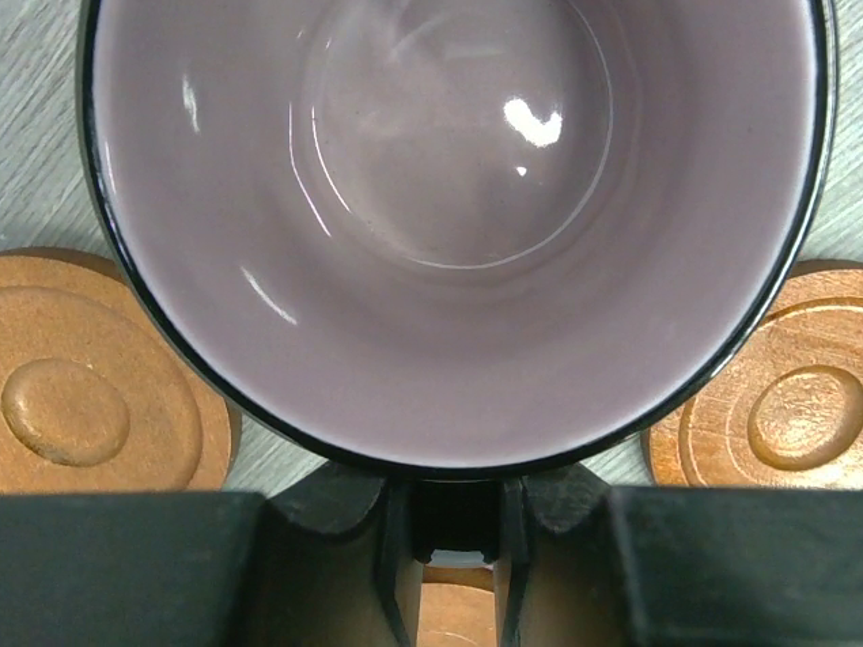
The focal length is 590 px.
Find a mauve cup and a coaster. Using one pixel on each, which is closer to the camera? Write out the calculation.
Mauve cup: at (455, 199), depth ~ 15.7 cm
Coaster: at (48, 398), depth ~ 19.1 cm
Comparison: 15.7 < 19.1
Closer to the camera: mauve cup
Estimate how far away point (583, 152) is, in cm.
14.3
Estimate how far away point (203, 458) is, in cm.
19.7
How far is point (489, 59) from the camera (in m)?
0.146
